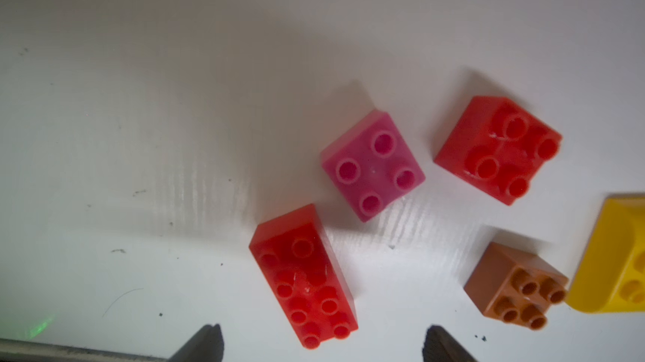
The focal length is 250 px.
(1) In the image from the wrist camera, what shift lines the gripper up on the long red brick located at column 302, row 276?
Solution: 0.9 centimeters left and 0.4 centimeters up to line up with the long red brick located at column 302, row 276.
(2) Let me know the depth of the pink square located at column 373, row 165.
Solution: Estimated at 10.0 centimeters.
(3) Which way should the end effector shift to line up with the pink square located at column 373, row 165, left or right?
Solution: The answer is right.
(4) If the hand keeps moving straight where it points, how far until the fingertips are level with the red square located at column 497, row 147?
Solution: About 3.3 centimeters.
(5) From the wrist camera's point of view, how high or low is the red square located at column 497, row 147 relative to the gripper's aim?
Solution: That's 6.0 centimeters up, gripper frame.
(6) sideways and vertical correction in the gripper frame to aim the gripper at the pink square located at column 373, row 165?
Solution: The sideways and vertical offset from the gripper's axis to the pink square located at column 373, row 165 is 2.0 centimeters right and 5.3 centimeters up.
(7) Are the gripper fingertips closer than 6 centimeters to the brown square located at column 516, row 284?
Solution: no
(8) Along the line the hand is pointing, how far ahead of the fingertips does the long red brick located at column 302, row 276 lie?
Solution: About 2.7 centimeters, forward only.
